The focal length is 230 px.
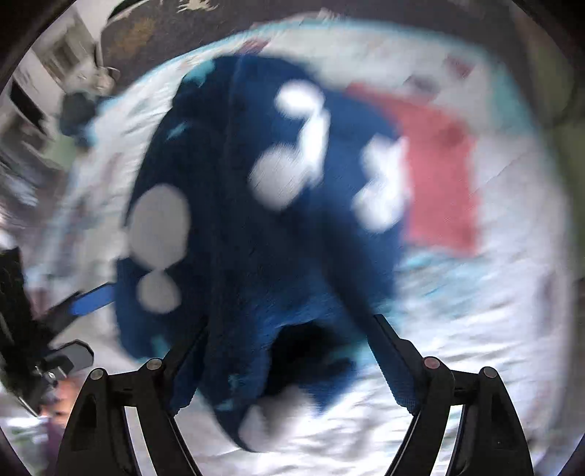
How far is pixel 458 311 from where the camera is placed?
0.161 metres

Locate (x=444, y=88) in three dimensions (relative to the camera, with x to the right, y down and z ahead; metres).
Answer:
(0.368, -0.409, 0.344)

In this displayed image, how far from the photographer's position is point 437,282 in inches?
6.82

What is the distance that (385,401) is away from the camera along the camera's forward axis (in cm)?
14.8

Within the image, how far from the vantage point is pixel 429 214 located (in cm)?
18.5

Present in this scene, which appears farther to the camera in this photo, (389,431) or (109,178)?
(109,178)

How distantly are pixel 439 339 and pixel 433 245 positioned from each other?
0.087 meters

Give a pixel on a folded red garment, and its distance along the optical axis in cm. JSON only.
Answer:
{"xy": [438, 175], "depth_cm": 18.5}

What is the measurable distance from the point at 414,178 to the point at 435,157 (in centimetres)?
4.2

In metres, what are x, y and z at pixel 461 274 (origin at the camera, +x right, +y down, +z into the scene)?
(0.160, 0.018, 0.171)

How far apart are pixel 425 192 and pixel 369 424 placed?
0.716ft

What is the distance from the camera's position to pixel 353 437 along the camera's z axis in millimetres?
142

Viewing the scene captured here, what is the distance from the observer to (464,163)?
0.178 metres

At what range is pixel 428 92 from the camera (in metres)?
0.346

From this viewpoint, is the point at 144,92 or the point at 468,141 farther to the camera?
the point at 144,92

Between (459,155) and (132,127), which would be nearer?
(459,155)

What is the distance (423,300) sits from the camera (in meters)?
0.170

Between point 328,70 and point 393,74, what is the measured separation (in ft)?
0.508
